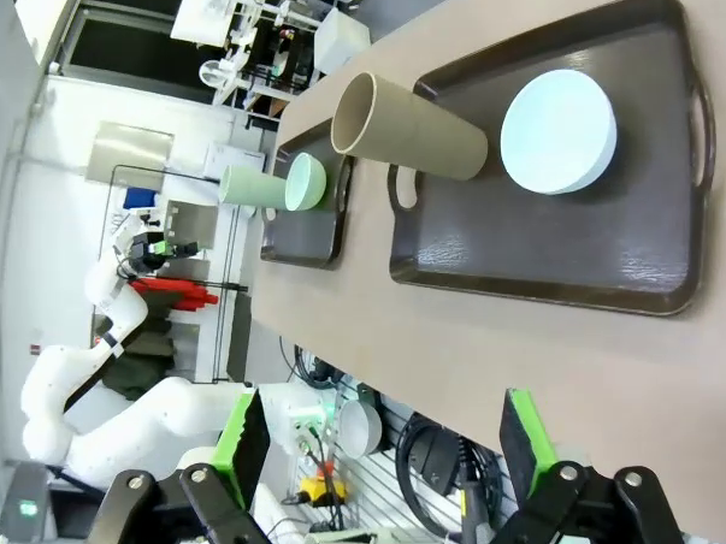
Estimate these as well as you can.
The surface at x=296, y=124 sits 1037 mm from the camera.
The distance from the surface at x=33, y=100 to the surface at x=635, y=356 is 4491 mm.
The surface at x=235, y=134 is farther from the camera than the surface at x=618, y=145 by 3921 mm.
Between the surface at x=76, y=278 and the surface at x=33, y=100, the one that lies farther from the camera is the surface at x=76, y=278.
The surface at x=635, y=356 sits 303 mm from the camera.
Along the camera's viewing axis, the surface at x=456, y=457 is 629 mm out.
